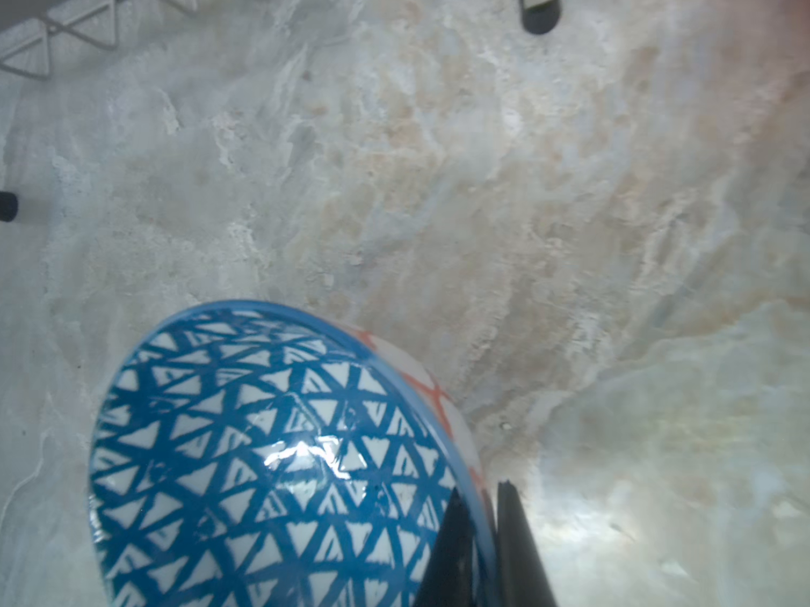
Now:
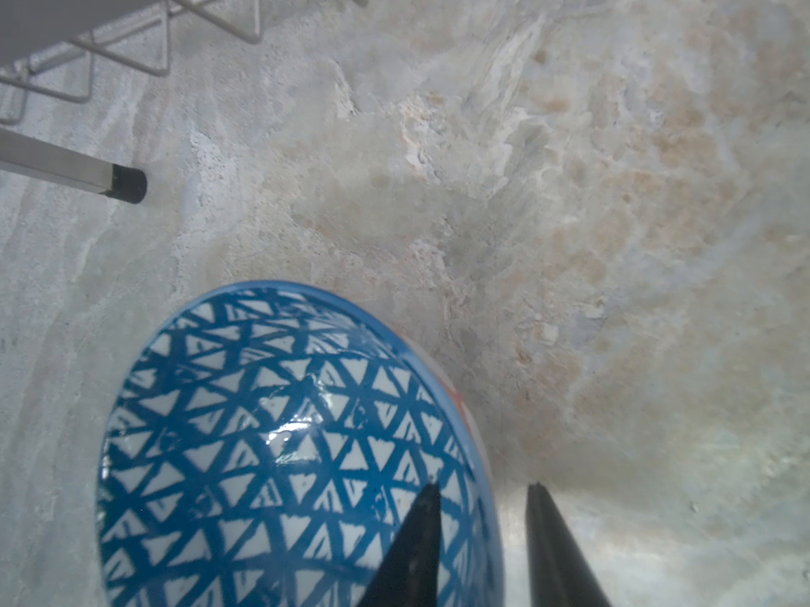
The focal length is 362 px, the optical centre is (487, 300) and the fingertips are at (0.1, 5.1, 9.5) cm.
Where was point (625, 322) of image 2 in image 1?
[376, 264]
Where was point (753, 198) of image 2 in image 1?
[447, 164]
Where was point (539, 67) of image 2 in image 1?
[306, 83]
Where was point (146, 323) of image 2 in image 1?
[25, 324]
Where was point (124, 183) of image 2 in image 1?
out of view
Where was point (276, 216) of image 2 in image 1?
[125, 218]
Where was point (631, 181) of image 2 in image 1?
[372, 161]
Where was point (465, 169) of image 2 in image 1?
[262, 164]
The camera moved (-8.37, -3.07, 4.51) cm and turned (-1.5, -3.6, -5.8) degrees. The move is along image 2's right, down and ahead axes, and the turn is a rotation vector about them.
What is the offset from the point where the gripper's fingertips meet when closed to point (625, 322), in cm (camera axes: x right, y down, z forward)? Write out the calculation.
In image 1: (376, 264)
Lens distortion: small
Without the rotation = (376, 264) rotated by (1.5, 3.6, 5.8) degrees = (405, 245)
Shift in x = 405 - 625 = -220 px
Pixels from centre = 405 - 487 = -82 px
Depth = (focal length × move right - pixels from centre × move ahead) / shift = (362 × (-8.37) - (-82) × 4.51) / (-220) = (-3029.94 - (-369.82)) / (-220) = -2660.12 / (-220) = 12.1 cm
Right of the camera = (x - centre x) × depth / focal length = (625 - 487) × 12.1 / 362 = 4.6 cm
Down from the camera = (y - centre y) × depth / focal length = (322 - 300) × 12.1 / 362 = 0.7 cm
From the fingertips = (right, down, depth) - fingertips = (4.6, 0.7, 12.1) - (0.1, 5.1, 9.5) = (4.5, -4.4, 2.6) cm
Between the fingers? no
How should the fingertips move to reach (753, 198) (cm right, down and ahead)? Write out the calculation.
In image 1: (447, 164)
Lens distortion: small
Without the rotation = (447, 164) rotated by (1.5, 3.6, 5.8) degrees = (484, 151)
Shift in x = 484 - 753 = -269 px
Pixels from centre = 484 - 487 = -3 px
Depth = (focal length × move right - pixels from centre × move ahead) / shift = (362 × (-8.37) - (-3) × 4.51) / (-269) = (-3029.94 - (-13.53)) / (-269) = -3016.41 / (-269) = 11.2 cm
Right of the camera ≈ 8.3 cm
Down from the camera ≈ -2.9 cm
From the fingertips = (right, down, depth) - fingertips = (8.3, -2.9, 11.2) - (0.1, 5.1, 9.5) = (8.2, -8.0, 1.7) cm
Between the fingers? no
